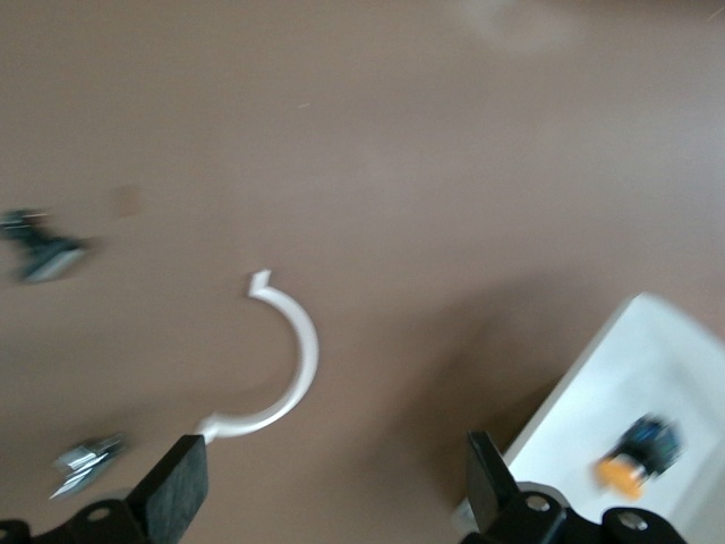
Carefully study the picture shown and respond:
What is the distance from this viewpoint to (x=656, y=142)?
0.726m

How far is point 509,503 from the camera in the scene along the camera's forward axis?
4.27 inches

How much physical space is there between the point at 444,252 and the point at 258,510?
39.0 centimetres

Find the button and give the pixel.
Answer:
(637, 458)

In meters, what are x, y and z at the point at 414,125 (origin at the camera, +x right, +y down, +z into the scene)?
(0.061, -0.193, 0.558)

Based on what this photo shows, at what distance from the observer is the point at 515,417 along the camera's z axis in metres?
0.645

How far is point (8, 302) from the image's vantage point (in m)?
0.410

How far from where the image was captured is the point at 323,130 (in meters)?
0.515

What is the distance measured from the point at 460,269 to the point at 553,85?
310 mm

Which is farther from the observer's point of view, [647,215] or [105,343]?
[647,215]

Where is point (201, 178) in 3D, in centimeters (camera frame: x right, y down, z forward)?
(-17.6, -10.5, 46.8)

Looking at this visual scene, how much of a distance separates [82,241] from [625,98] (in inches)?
30.89

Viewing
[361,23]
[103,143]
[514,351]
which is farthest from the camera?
[514,351]

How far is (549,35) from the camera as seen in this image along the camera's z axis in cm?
63.0

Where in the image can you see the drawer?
(646, 374)

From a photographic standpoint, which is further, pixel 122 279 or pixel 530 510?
pixel 122 279

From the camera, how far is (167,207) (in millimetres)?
457

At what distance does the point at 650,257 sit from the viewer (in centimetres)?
73.6

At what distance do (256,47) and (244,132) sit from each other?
95 mm
